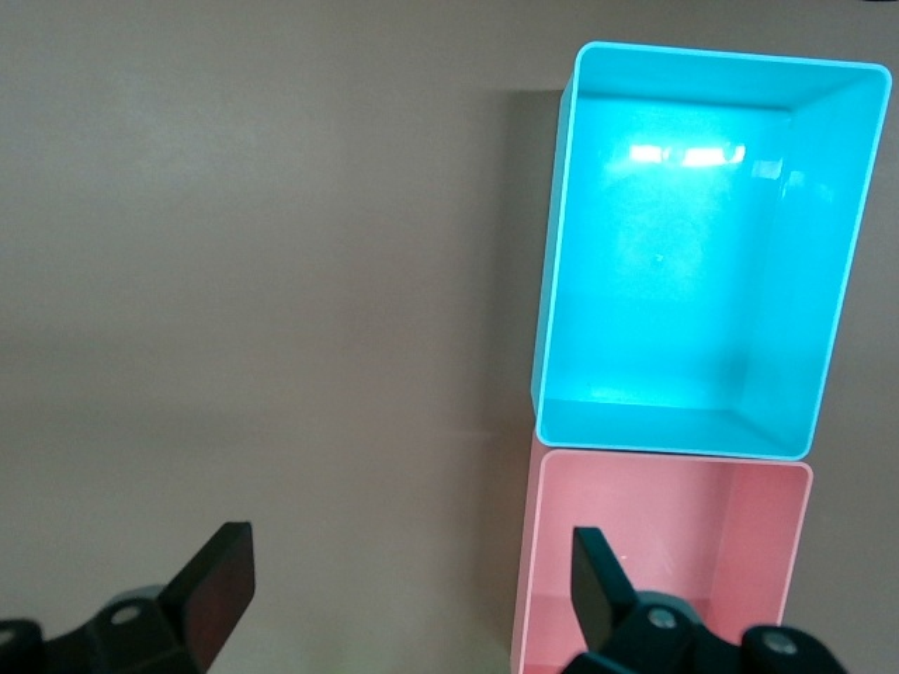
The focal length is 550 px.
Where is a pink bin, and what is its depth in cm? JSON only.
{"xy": [700, 530], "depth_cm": 58.6}
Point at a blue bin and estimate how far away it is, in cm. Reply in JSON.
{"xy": [712, 174], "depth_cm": 51.3}
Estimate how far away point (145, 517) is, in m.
0.584
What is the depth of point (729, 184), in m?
0.515
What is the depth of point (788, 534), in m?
0.494
